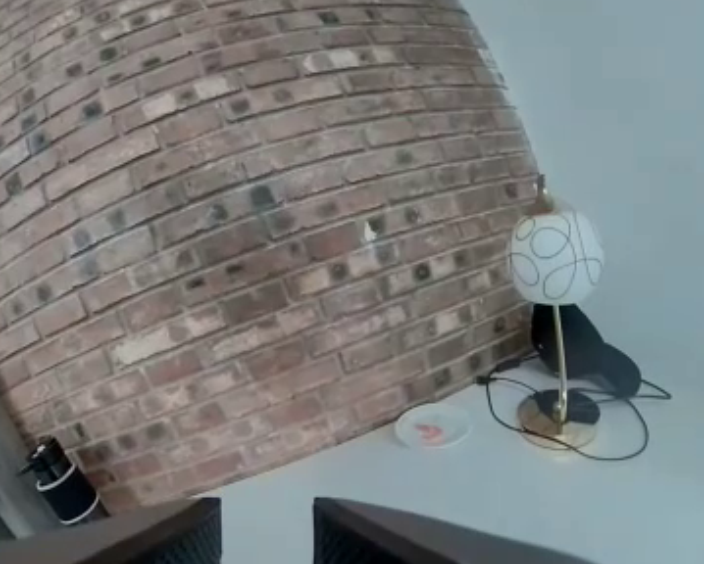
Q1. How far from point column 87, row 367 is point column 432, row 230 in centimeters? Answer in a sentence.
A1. The distance separating point column 432, row 230 and point column 87, row 367 is roughly 73.7 cm.

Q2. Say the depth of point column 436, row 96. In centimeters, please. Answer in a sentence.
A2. Measured from the camera, point column 436, row 96 is 66.2 cm away.

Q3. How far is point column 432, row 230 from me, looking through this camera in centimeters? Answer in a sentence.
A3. The distance between the lens and point column 432, row 230 is 64.7 cm.

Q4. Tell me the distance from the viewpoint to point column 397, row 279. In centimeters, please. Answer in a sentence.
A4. Measured from the camera, point column 397, row 279 is 61.6 cm away.

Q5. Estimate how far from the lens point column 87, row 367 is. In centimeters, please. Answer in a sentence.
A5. The photo places point column 87, row 367 at a depth of 39.1 cm.

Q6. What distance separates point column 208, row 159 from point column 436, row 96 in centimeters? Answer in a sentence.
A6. The vector from point column 208, row 159 to point column 436, row 96 has a length of 50.8 cm.

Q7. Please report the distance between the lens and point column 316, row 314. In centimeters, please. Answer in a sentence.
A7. In this image, the depth of point column 316, row 314 is roughly 55.6 cm.

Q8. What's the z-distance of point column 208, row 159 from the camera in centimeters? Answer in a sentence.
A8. The photo places point column 208, row 159 at a depth of 48.7 cm.

